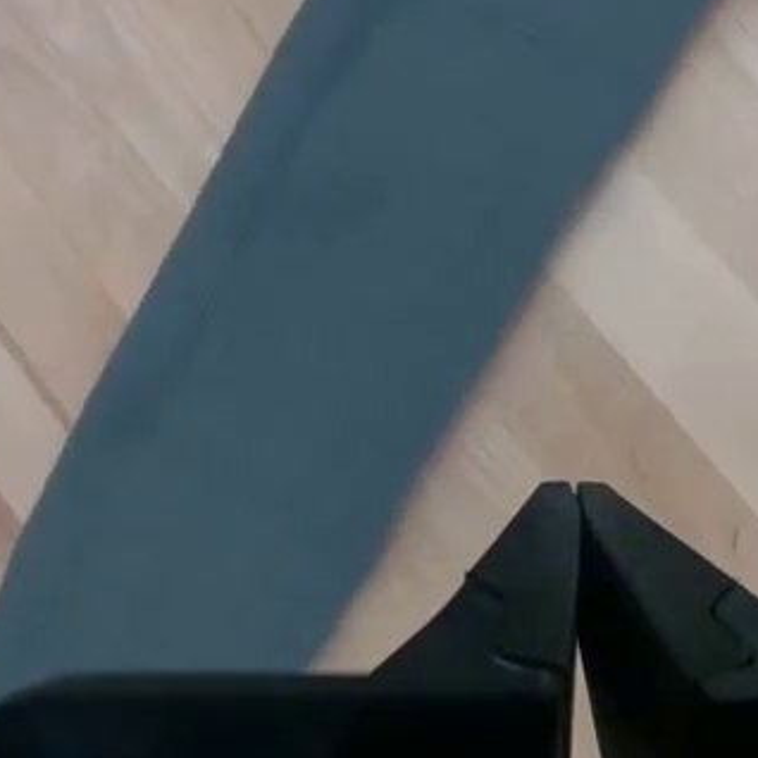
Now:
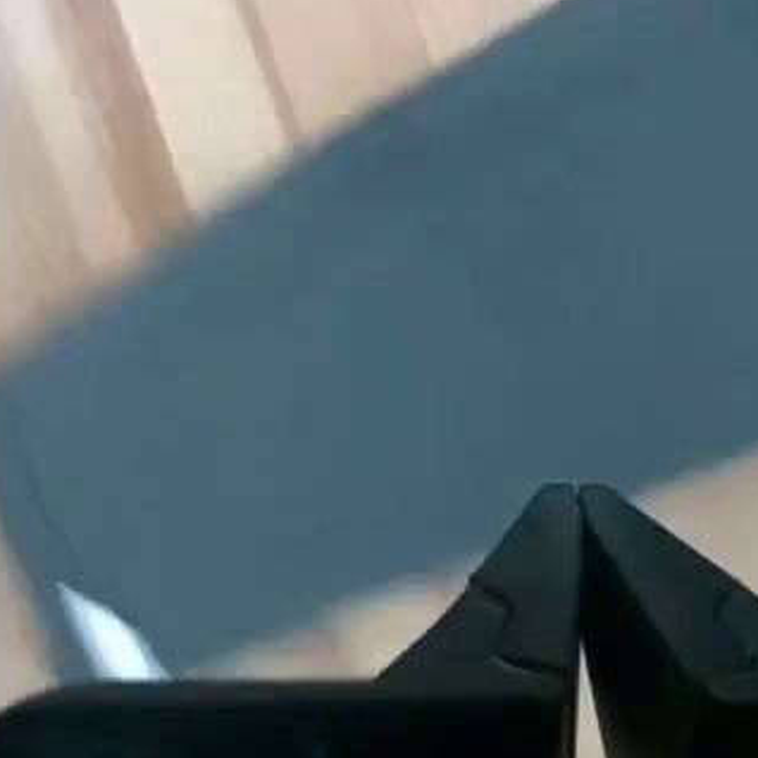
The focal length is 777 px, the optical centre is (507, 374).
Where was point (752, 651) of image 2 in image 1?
on the gripper
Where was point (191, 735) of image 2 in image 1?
on the gripper
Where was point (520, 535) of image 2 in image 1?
on the gripper
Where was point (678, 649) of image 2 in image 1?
on the gripper
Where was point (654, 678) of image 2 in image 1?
on the gripper
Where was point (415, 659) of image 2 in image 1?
on the gripper
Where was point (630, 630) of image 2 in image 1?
on the gripper
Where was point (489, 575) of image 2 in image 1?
on the gripper
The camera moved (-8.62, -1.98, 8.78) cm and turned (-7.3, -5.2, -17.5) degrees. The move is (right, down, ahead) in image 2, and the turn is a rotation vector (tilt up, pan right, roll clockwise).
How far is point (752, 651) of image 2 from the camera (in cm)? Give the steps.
Same point in image 1: it moves with the camera, so can't triangulate
Depth ~ 6.1 cm
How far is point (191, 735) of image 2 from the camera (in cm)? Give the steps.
Same point in image 1: it moves with the camera, so can't triangulate
Depth ~ 3.5 cm
